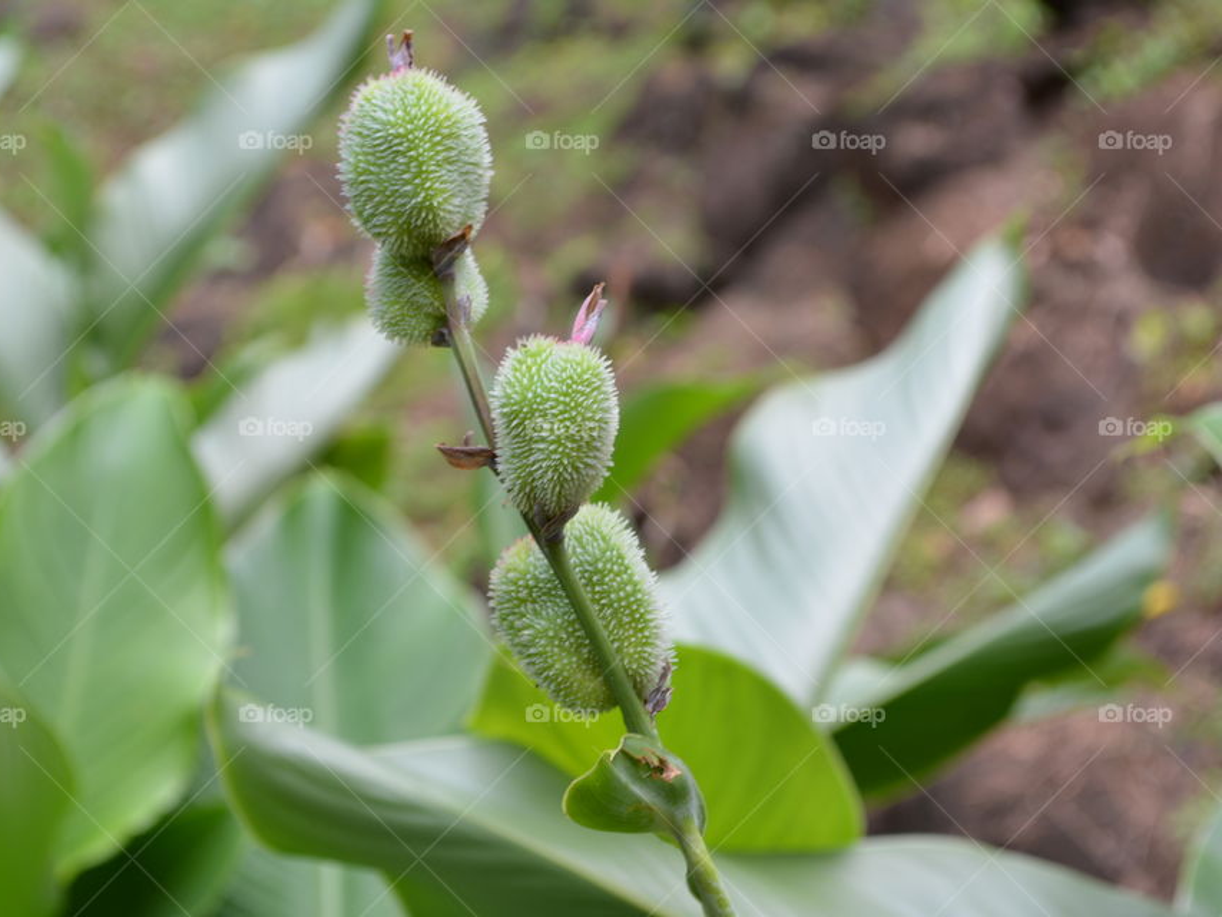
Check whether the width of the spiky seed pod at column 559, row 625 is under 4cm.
yes
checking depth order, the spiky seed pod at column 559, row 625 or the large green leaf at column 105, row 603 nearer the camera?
the spiky seed pod
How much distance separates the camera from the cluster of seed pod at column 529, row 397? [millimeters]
297mm
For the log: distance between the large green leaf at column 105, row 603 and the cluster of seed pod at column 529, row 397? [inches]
13.6in
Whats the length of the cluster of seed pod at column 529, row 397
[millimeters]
106mm
